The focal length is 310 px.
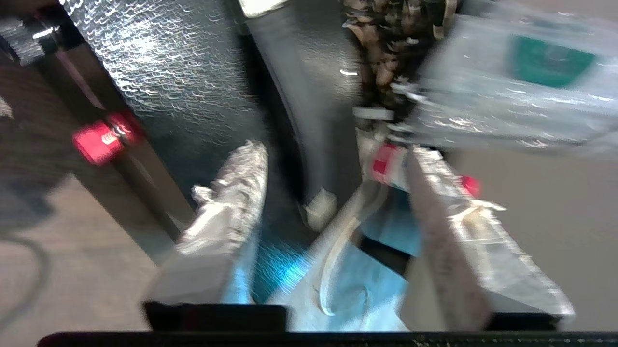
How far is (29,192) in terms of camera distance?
21.8 centimetres

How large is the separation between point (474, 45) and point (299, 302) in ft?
1.558

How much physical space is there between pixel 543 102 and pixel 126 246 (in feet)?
1.423

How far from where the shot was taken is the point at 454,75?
32.0 cm

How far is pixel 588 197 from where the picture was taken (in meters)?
0.432

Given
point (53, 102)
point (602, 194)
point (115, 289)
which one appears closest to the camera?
point (53, 102)

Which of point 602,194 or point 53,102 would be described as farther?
point 602,194

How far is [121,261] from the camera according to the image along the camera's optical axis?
11.16 inches

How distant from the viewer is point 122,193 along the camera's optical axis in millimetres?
271

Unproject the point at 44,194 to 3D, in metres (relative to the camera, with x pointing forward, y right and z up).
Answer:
(0.225, -0.195, -0.013)

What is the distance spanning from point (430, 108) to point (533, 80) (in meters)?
0.103

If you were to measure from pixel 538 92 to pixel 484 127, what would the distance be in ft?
0.194

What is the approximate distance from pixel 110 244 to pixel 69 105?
0.397ft

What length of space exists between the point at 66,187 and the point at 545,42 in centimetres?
44.4

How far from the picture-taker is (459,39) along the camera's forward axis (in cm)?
31.1

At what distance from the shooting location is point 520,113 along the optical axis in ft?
1.075

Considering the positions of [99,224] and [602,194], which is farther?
[602,194]

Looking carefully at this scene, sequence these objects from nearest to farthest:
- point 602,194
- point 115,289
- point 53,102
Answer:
point 53,102, point 115,289, point 602,194

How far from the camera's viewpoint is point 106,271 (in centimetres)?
27.4

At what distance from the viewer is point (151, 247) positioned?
305 millimetres

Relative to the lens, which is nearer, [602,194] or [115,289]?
[115,289]

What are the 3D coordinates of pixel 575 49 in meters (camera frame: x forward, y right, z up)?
(0.301, 0.257, 0.124)

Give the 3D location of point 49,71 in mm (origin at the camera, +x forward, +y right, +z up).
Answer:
(211, -179, 72)
